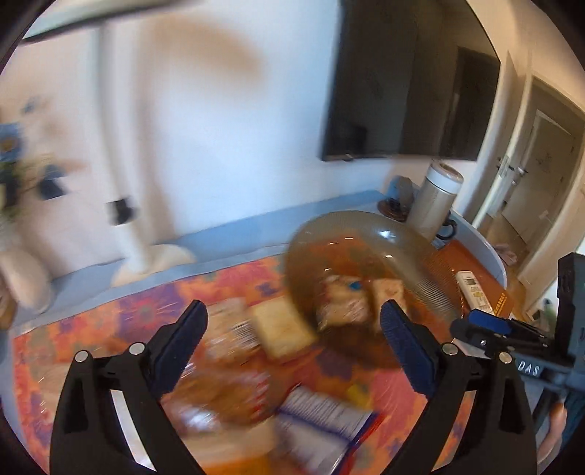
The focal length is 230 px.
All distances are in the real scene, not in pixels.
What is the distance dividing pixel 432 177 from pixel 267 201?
0.320 m

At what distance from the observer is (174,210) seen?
35.5 cm

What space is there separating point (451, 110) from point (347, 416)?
676mm

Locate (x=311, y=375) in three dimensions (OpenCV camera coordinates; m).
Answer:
(0.022, 0.164, 0.240)

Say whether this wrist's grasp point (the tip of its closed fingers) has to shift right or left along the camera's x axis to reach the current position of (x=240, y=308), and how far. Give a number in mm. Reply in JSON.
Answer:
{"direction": "left", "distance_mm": 67}

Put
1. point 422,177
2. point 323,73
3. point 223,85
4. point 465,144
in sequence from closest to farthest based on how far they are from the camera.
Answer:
point 223,85, point 323,73, point 465,144, point 422,177

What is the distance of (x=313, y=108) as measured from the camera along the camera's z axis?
0.363 meters

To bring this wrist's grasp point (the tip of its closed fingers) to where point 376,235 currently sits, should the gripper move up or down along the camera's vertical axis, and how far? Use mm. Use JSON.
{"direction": "up", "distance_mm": 46}

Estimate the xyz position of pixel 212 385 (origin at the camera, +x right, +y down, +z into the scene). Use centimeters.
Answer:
(-9.3, 16.5, 20.9)

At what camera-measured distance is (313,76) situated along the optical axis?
0.316 m

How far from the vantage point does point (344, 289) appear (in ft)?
0.998

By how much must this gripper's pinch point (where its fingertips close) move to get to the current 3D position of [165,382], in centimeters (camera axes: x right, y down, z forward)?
(-4.7, 1.8, -6.9)

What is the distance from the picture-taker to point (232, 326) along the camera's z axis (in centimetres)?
24.4

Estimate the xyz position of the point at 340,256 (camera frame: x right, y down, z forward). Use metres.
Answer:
(0.076, 0.023, 0.356)

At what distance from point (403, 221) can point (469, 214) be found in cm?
145.7

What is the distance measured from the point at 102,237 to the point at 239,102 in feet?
1.080

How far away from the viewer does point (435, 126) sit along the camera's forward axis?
1.368 feet

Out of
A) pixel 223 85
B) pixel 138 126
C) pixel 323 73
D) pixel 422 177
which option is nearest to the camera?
pixel 138 126

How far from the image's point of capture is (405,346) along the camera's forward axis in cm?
8.0

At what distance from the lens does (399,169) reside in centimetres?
63.1

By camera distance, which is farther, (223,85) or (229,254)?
(229,254)

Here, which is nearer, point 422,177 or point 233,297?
point 233,297

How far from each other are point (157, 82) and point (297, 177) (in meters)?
0.326

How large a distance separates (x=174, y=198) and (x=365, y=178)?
47.3 cm

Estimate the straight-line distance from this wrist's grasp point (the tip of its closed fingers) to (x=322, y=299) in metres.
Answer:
0.170

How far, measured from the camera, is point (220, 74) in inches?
9.78
